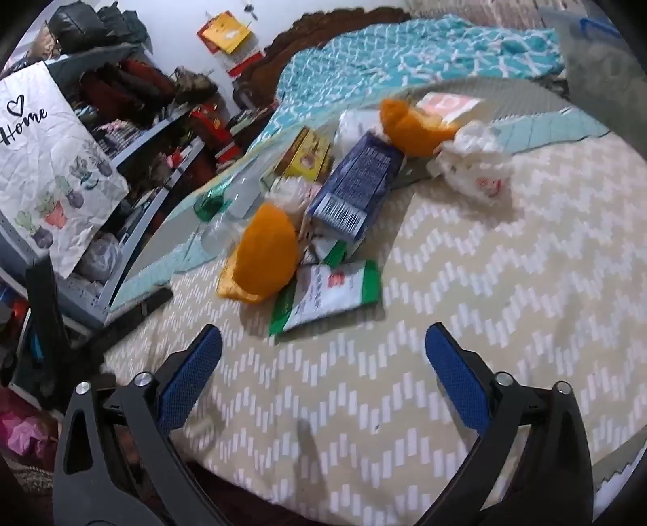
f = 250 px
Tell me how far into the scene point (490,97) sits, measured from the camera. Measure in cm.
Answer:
29.0 centimetres.
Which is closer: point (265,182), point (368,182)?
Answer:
Point (368,182).
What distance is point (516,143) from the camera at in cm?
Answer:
20.4 centimetres.
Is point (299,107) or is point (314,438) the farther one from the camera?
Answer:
Point (299,107).
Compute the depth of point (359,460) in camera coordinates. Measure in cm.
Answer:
11.5 centimetres.
